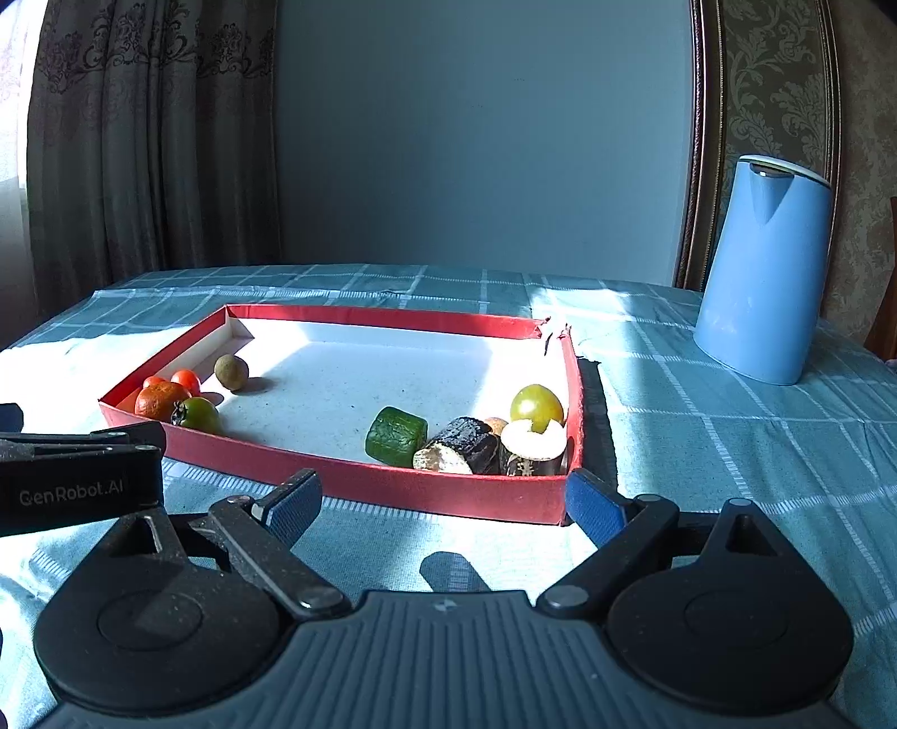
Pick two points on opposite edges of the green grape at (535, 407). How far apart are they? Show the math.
True size ≈ 3.4 cm
Edges: (514, 396), (563, 421)
Apparent size = √((563 − 514)² + (421 − 396)²) = 55 px
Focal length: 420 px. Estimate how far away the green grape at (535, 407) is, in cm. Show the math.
Depth = focal length × true size / apparent size = 420 × 3.4 / 55 = 26.0 cm
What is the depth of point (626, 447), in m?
0.258
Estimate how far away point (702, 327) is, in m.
0.414
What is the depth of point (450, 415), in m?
0.288
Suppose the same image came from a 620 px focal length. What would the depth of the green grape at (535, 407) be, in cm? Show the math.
Depth = focal length × true size / apparent size = 620 × 3.4 / 55 = 38.3 cm
